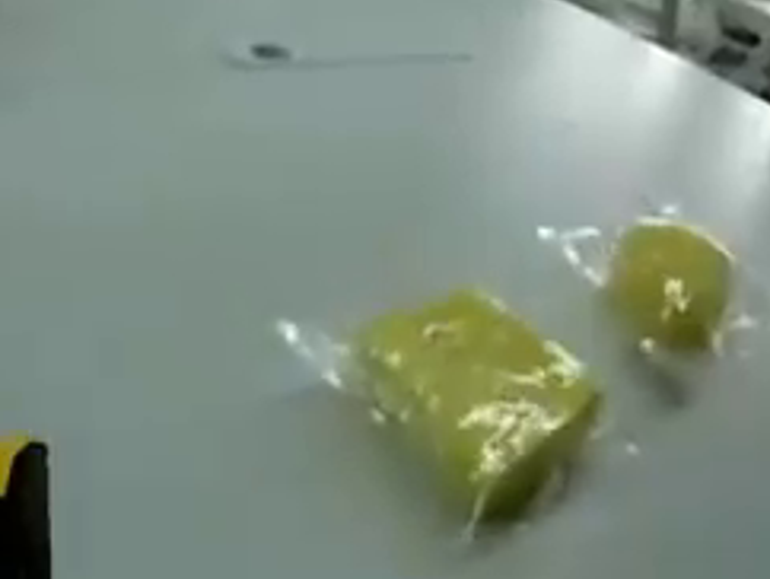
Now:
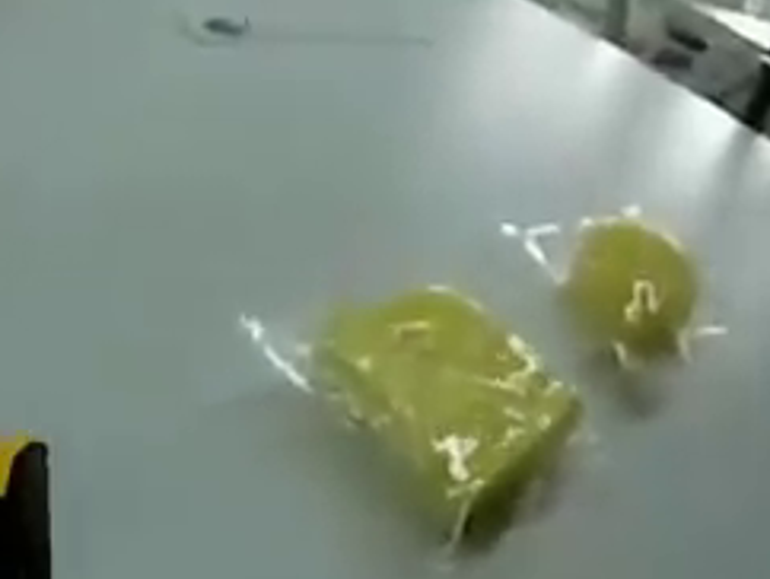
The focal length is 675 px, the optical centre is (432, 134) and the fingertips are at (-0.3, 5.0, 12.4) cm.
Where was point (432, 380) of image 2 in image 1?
[458, 376]
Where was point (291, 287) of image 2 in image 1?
[328, 296]
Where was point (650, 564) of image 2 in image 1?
[669, 552]
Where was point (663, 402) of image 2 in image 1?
[696, 394]
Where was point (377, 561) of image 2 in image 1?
[397, 553]
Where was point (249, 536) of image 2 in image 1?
[278, 523]
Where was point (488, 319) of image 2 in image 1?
[511, 318]
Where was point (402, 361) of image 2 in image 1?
[431, 358]
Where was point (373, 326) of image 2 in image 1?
[405, 327]
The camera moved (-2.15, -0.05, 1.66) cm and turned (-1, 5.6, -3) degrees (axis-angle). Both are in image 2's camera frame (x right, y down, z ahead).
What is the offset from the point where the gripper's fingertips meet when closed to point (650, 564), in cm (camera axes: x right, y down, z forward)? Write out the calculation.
Same point in image 1: (669, 552)
Lens distortion: noticeable, but triangulation still works here
Corrected for the turn = (669, 552) rotated by (1, -5.6, 3) degrees = (574, 535)
Shift in x = 574 - 650 = -76 px
Pixels from centre = 574 - 432 = 142 px
Depth = (focal length · move right - pixels from centre · move ahead) / shift = (675 · (-2.15) - 142 · 1.66) / (-76) = (-1451.25 - 235.72) / (-76) = -1686.97 / (-76) = 22.2 cm
Right of the camera ≈ 8.8 cm
Down from the camera ≈ 17.4 cm
From the fingertips = (right, down, depth) - fingertips = (8.8, 17.4, 22.2) - (-0.3, 5.0, 12.4) = (9.1, 12.4, 9.8) cm
Between the fingers? no
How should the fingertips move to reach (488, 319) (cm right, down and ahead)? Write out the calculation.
Same point in image 1: (511, 318)
Lens distortion: small
Corrected for the turn = (511, 318) rotated by (1, -5.6, 3) degrees = (435, 306)
Shift in x = 435 - 488 = -53 px
Pixels from centre = 435 - 432 = 3 px
Depth = (focal length · move right - pixels from centre · move ahead) / shift = (675 · (-2.15) - 3 · 1.66) / (-53) = (-1451.25 - 4.98) / (-53) = -1456.23 / (-53) = 27.5 cm
Right of the camera ≈ 2.3 cm
Down from the camera ≈ 7.8 cm
From the fingertips = (right, down, depth) - fingertips = (2.3, 7.8, 27.5) - (-0.3, 5.0, 12.4) = (2.6, 2.8, 15.1) cm
Between the fingers? no
